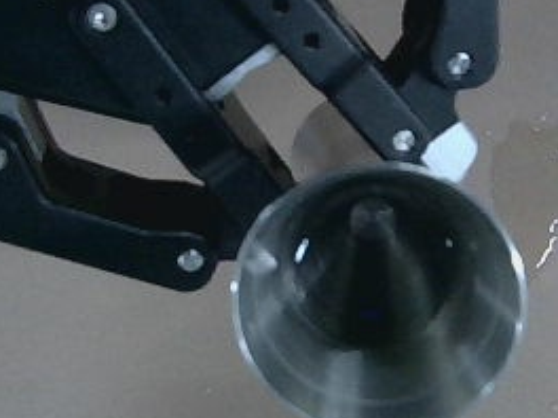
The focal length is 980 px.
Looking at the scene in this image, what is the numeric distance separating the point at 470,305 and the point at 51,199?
8.7 cm

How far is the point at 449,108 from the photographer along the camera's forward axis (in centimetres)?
20.8

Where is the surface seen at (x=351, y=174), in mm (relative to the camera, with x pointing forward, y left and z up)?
(161, -12, 6)

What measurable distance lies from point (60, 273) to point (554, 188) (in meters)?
0.185

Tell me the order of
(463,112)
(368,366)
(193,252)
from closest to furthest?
1. (368,366)
2. (193,252)
3. (463,112)

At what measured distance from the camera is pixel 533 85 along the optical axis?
350 mm

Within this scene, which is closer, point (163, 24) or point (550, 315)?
point (163, 24)

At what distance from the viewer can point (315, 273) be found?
0.188 m

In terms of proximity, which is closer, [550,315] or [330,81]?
[330,81]

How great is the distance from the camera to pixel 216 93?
7.79 inches

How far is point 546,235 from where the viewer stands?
354 millimetres

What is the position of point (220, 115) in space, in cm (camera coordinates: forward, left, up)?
(19.6, 1.2, 1.9)

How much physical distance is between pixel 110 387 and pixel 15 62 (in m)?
0.205

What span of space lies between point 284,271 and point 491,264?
3.8cm

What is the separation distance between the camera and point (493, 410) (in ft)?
1.185

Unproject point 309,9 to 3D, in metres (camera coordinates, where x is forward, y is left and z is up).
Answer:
(0.188, -0.006, 0.039)

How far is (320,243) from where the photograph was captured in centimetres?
18.7

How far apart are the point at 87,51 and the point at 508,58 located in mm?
202

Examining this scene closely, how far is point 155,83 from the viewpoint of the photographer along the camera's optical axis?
0.191m

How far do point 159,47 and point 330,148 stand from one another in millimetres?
49

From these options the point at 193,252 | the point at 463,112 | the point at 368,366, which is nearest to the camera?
the point at 368,366

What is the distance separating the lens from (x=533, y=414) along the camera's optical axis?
0.360 m

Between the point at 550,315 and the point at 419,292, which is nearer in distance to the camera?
the point at 419,292
